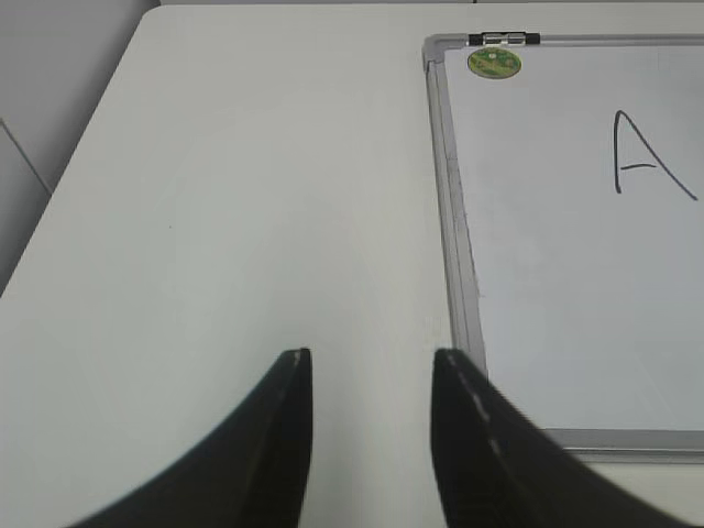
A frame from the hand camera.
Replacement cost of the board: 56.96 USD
Compare pixel column 106, row 439 with pixel column 625, row 228: which one is closer to the camera? Format: JSON
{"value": "pixel column 106, row 439"}

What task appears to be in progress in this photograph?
Possibly writing on or wiping a whiteboard

Tell me how far into the scene the desk @ column 241, row 197 sits, measured from the camera. (Unit: centimetres) No need to be exact. Format: JSON
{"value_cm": 48}

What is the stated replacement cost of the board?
56.96 USD

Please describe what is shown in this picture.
Two dark gripper fingers extend over a white tabletop, on which lies a grey-framed whiteboard bearing a handwritten letter A and a small green oval sticker near its corner.

